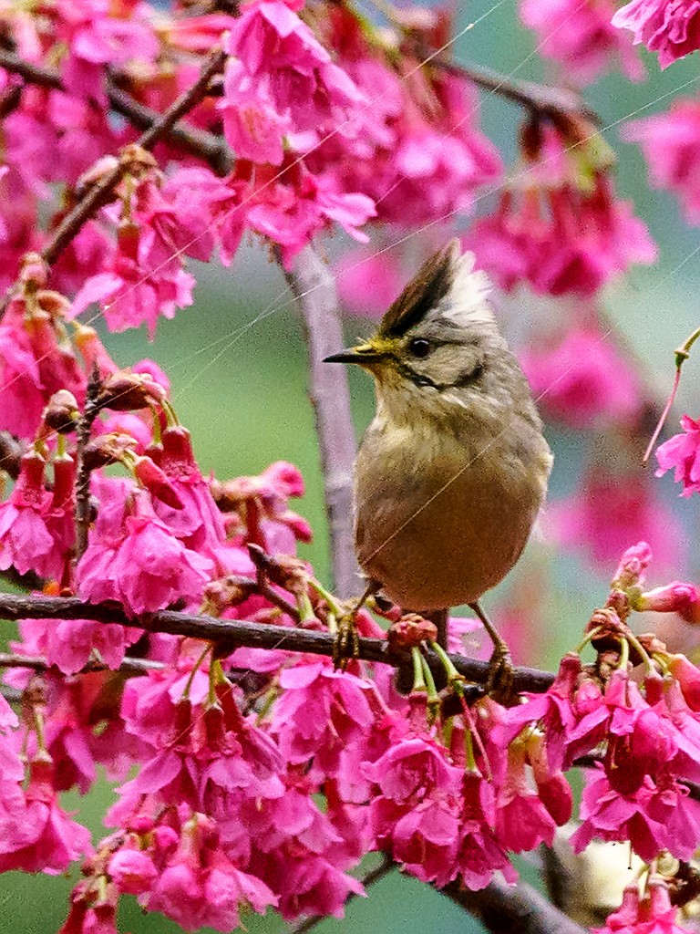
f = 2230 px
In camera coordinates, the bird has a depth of 52.8 cm.
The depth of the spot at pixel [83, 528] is 49.2 cm.
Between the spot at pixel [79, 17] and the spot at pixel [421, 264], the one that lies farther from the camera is the spot at pixel [79, 17].
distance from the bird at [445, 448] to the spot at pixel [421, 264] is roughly 6.6 cm
